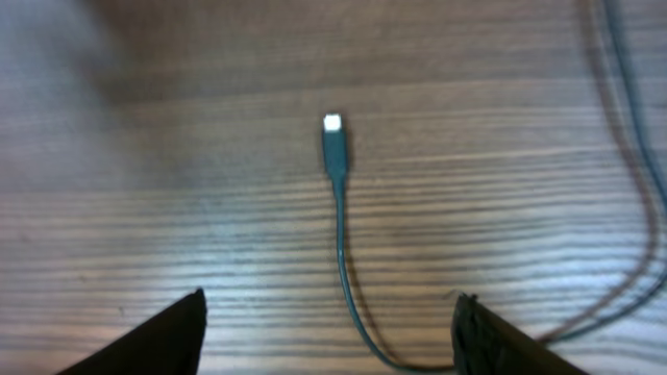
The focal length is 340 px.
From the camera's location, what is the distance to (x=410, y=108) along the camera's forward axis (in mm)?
165

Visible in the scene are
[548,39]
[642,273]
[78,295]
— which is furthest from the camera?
[78,295]

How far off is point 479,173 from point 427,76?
0.056 m

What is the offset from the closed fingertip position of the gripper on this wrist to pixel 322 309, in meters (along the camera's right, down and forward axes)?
(-0.004, 0.040, 0.110)

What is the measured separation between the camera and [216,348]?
220 mm

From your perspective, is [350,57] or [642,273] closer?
[350,57]

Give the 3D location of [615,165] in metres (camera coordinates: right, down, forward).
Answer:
(0.140, -0.011, 0.165)

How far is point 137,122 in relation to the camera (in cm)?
17.8

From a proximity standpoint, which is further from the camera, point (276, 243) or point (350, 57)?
point (276, 243)

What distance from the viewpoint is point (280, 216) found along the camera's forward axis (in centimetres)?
18.8

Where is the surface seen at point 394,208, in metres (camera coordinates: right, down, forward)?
(0.034, 0.012, 0.181)

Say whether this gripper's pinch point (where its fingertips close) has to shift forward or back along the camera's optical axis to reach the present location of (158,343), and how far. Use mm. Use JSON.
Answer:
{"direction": "back", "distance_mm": 26}

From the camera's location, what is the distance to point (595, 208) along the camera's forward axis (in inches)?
6.77

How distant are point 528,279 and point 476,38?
0.132 m

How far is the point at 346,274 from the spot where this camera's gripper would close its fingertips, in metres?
0.099

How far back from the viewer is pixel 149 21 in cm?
16.2

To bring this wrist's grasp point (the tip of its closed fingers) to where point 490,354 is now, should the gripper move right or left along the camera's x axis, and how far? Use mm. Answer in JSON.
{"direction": "right", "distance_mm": 35}

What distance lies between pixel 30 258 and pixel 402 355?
0.242 m

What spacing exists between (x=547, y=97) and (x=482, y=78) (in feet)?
0.106

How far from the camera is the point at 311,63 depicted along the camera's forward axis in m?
0.162

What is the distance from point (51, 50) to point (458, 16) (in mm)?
201

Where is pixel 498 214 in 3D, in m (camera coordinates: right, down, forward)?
(0.089, 0.014, 0.177)

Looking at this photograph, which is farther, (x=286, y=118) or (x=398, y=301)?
(x=398, y=301)

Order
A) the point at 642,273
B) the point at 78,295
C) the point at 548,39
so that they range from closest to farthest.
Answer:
the point at 548,39 → the point at 642,273 → the point at 78,295

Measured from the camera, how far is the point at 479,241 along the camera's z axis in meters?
0.183

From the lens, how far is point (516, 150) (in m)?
0.167

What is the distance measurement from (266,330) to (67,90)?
0.176 meters
